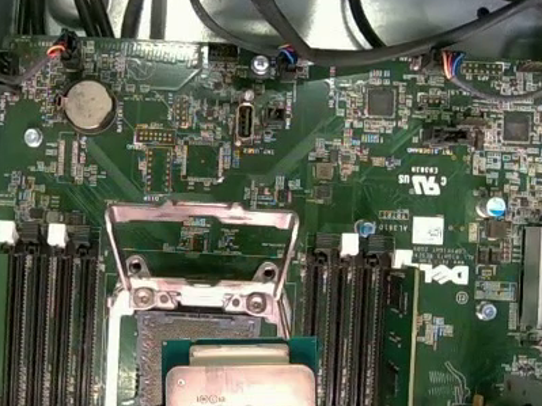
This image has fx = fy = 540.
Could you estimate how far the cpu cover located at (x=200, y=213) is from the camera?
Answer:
about 21.7 cm
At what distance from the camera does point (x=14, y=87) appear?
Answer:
about 21.6 cm
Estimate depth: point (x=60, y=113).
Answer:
about 22.0 cm
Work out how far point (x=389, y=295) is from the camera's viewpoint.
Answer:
about 22.1 cm
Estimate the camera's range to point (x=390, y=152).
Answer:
about 23.4 cm
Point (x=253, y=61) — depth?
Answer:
about 22.8 cm
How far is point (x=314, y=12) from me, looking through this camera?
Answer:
about 24.8 cm
